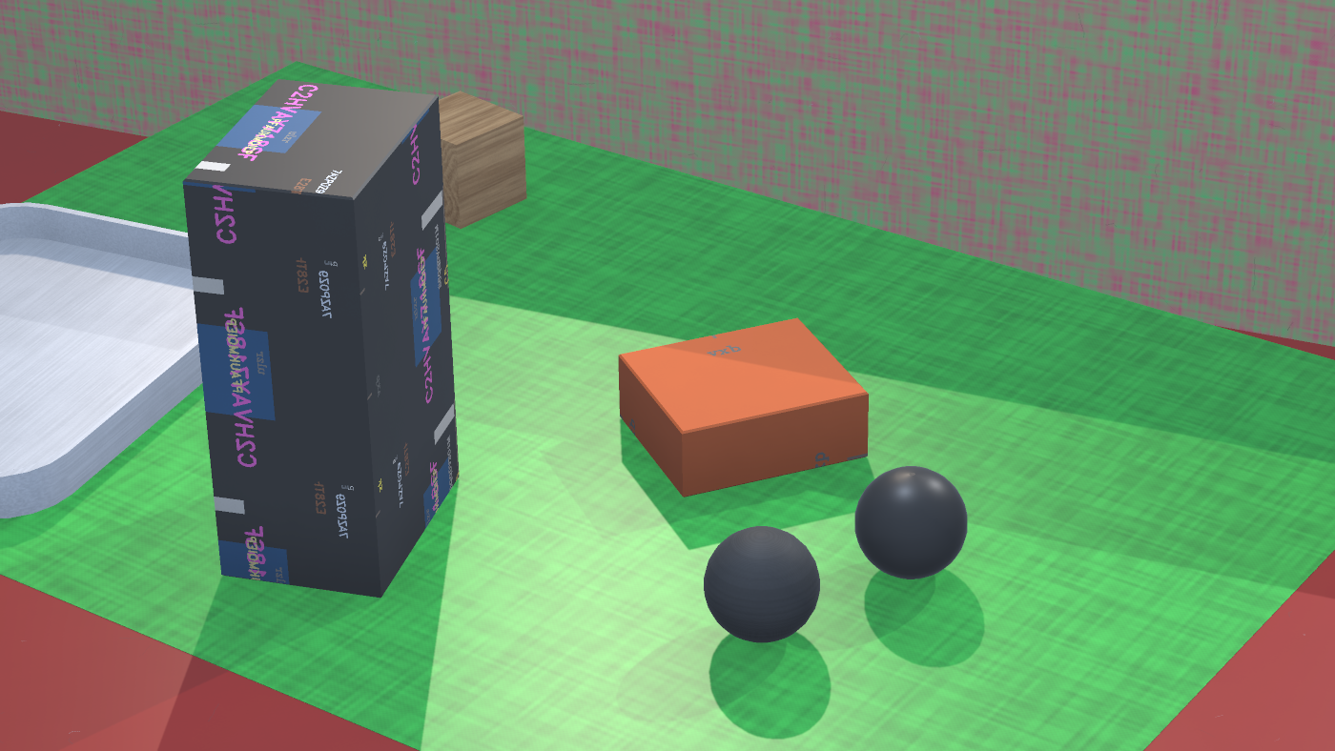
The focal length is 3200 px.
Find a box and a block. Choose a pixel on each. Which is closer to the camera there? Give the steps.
Box: at (324, 334), depth ~ 115.7 cm
Block: at (480, 158), depth ~ 147.4 cm
Depths: 115.7 < 147.4
Answer: box
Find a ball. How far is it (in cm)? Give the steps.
Location: (911, 522)
Opposite edges: (854, 522), (967, 522)
Apparent size = 967 - 854 = 113 px
Actual size ~ 4.2 cm
Depth = focal length * actual size / apparent size = 3200 * 4.2 / 113 = 118.9 cm
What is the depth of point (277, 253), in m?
1.15
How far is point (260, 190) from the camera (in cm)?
113.5
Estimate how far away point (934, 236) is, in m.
1.81
